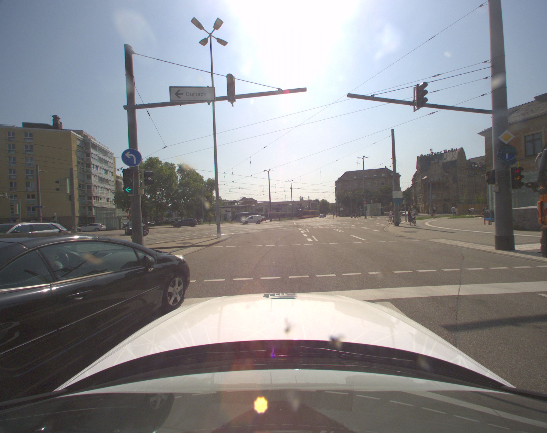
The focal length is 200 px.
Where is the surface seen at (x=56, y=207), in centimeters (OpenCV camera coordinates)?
(-5004, -184, 4636)

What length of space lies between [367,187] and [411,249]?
75.7 metres

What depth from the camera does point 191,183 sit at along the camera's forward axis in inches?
2510

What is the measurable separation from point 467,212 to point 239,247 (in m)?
42.2

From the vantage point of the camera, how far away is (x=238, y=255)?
8.26 meters

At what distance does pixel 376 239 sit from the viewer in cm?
1263

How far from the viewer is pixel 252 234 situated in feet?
58.1

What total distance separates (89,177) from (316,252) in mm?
69040

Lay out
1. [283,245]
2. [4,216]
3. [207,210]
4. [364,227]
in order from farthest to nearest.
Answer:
1. [207,210]
2. [4,216]
3. [364,227]
4. [283,245]

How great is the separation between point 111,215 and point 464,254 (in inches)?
1989

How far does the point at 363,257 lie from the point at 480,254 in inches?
170

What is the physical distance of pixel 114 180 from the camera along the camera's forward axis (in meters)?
66.1

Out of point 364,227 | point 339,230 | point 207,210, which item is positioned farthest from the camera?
point 207,210

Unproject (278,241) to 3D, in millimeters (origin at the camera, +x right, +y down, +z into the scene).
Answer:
(94, 1591, 12347)

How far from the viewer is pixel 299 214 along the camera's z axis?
75820 mm

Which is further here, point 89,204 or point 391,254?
point 89,204

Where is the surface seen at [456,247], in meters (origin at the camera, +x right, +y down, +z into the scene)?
(7.96, 1.42, 9.10)

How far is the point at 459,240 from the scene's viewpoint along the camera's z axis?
1075 centimetres

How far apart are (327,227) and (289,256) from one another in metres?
16.5

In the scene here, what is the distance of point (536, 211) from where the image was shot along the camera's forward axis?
4.27 meters

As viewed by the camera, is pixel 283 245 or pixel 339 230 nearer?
pixel 283 245

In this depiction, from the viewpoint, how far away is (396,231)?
17.2 m
